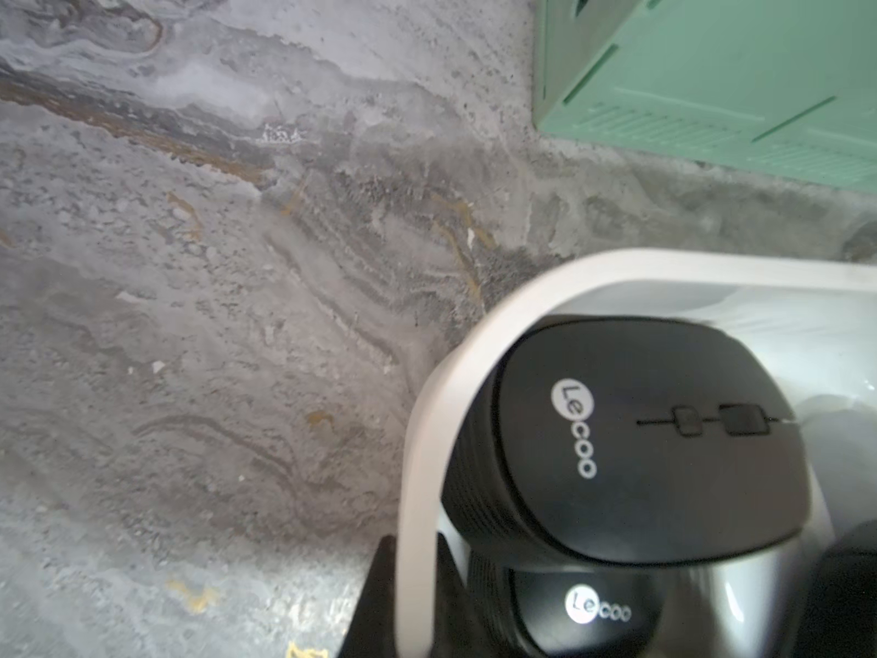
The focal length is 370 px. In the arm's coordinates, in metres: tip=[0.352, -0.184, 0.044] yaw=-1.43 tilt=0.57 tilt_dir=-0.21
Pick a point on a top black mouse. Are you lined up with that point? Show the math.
Top black mouse: pixel (628, 456)
Spot straight below the gripper: (393, 502)
Gap right in the image ≈ 0.046 m
Gap up in the image ≈ 0.024 m
Image right, in the arm's axes = (cos(yaw), sin(yaw)) = (cos(-1.43), sin(-1.43)) = (0.140, -0.990)
Image up, in the arm's axes = (-sin(yaw), cos(yaw)) = (0.990, 0.140)
Move = gap right × image right + gap up × image up = 0.046 × (0.140, -0.990) + 0.024 × (0.990, 0.140) = (0.030, -0.042) m
Goal = tip + move = (0.352, -0.184) + (0.030, -0.042) = (0.382, -0.226) m
Length of the move = √(0.030² + (-0.042)²) = 0.052 m
Lined up (within 0.02 m)? 0.052 ≥ 0.02, so no
